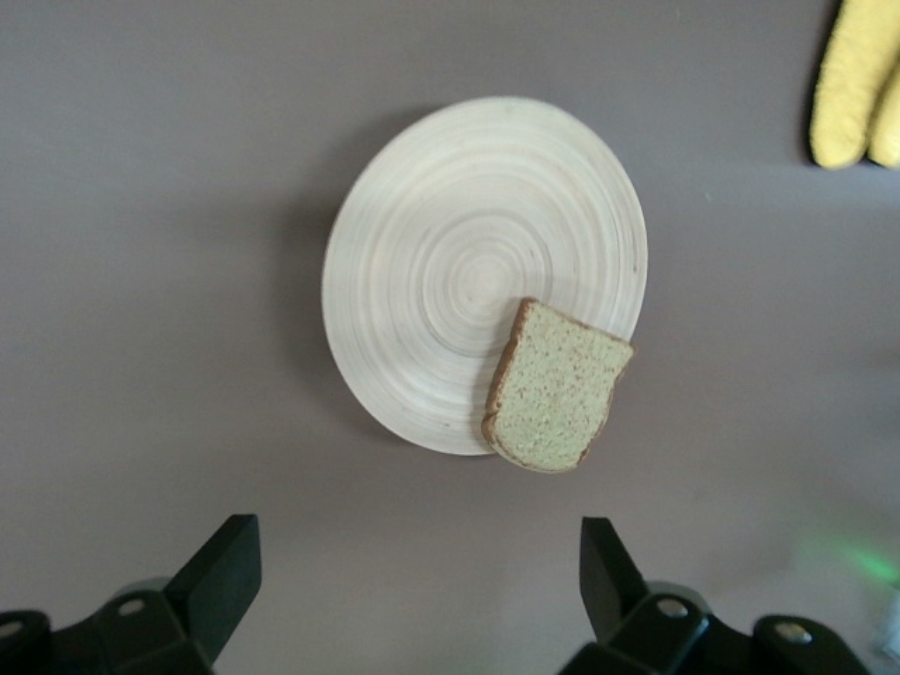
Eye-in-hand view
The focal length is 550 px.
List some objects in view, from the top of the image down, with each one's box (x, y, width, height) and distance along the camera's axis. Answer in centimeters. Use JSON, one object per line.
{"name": "yellow glove", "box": [810, 0, 90, 169], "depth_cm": 59.9}
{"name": "round white plate", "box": [322, 97, 325, 357], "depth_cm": 45.7}
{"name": "bread slice", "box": [482, 298, 154, 174], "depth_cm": 49.6}

